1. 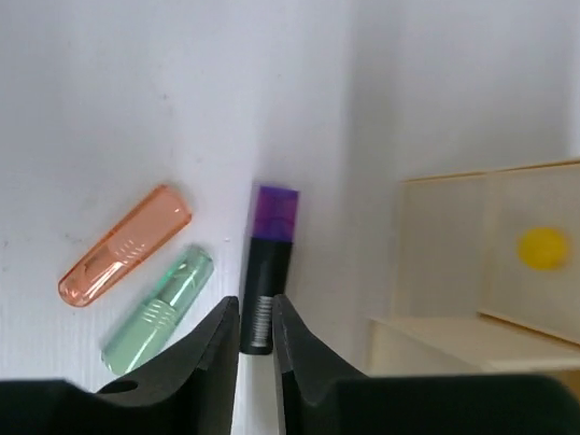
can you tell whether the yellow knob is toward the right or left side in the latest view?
right
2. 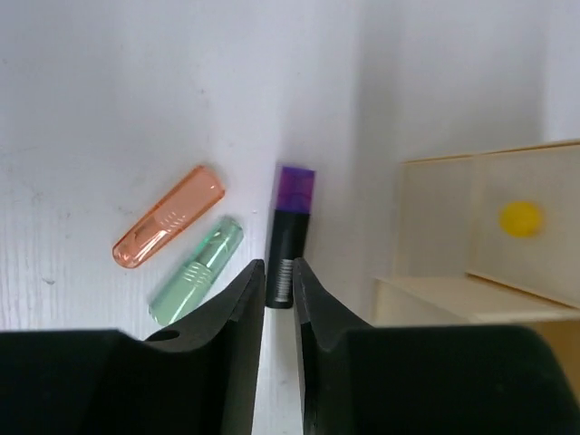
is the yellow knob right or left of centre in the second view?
right
